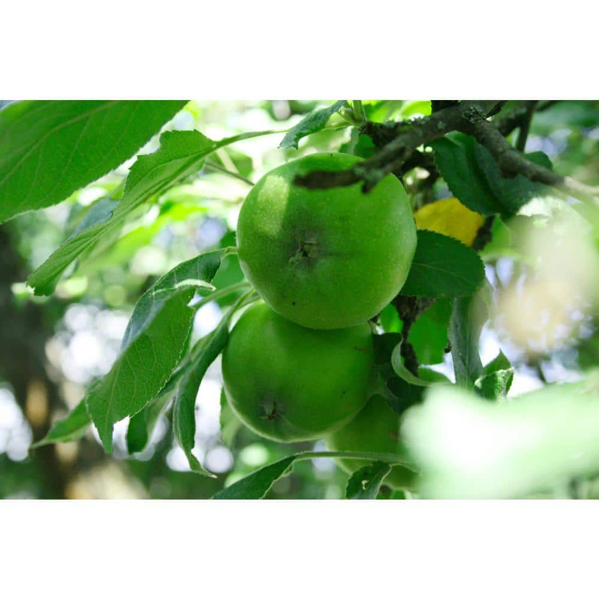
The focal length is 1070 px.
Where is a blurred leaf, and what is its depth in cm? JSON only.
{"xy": [135, 193], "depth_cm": 44.0}
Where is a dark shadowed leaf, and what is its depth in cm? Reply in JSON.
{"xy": [466, 339], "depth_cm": 47.5}
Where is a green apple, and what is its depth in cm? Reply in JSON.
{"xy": [326, 244], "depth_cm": 40.8}
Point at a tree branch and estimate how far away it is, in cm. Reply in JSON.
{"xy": [399, 145], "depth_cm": 31.4}
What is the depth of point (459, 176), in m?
0.47
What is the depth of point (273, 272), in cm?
41.8
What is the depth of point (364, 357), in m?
0.47
